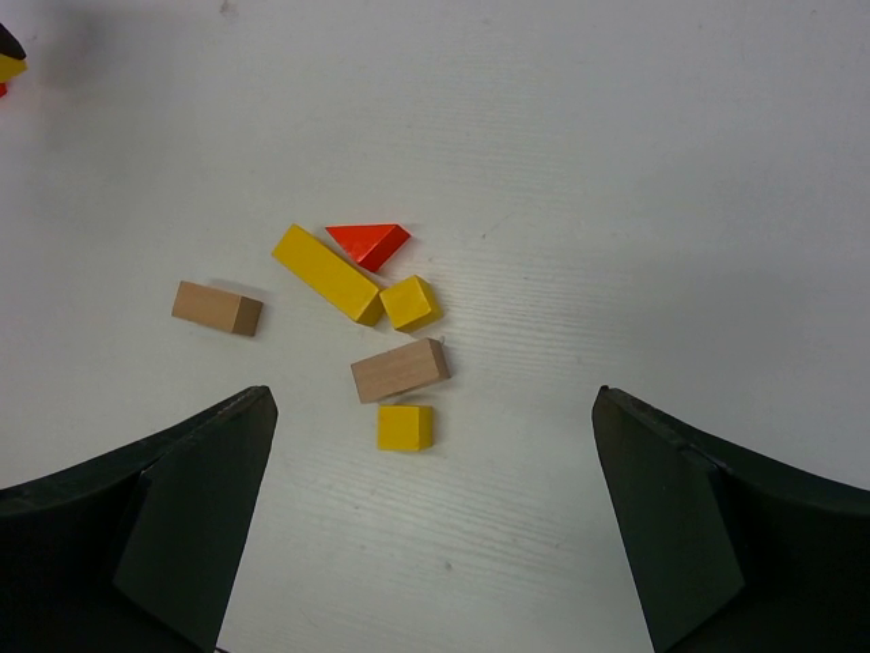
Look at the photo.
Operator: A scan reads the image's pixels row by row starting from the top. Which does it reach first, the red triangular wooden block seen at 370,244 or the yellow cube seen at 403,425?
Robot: the red triangular wooden block
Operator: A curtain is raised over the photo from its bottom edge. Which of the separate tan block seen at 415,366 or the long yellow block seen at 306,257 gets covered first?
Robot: the separate tan block
